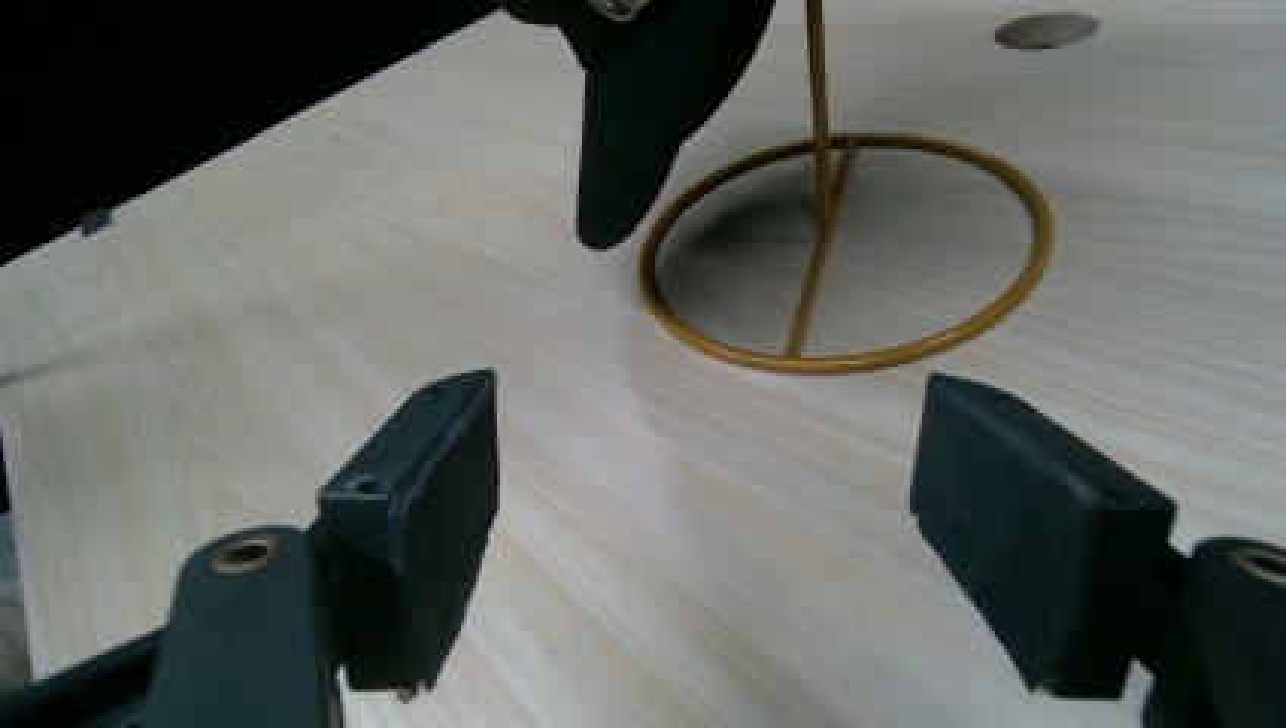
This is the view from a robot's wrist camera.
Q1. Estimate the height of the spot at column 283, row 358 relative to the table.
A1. 0 mm

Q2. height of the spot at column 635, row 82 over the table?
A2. 103 mm

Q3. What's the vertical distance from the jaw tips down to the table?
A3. 84 mm

